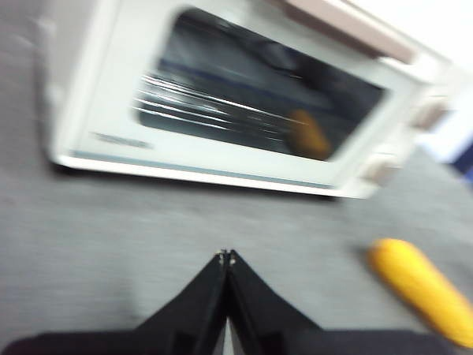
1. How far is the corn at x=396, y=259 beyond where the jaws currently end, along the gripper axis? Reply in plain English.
In the pointing direction, the distance still to close between the jaws and the corn at x=396, y=259 is 22.2 cm.
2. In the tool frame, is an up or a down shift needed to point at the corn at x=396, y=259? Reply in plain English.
For pointing at the corn at x=396, y=259, the required vertical shift in the gripper frame is down.
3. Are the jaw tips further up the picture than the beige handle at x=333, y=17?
Nope.
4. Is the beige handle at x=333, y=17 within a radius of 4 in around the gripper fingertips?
Nope.
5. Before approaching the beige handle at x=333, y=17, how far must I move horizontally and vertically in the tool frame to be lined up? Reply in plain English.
The sideways and vertical offset from the gripper's axis to the beige handle at x=333, y=17 is 6.1 cm right and 9.1 cm up.
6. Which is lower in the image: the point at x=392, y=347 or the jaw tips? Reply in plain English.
In the image, the point at x=392, y=347 appears lower than the jaw tips.
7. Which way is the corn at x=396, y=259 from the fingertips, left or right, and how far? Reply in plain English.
With respect to the gripper tips, the lateral displacement of the corn at x=396, y=259 is 17.7 cm right.
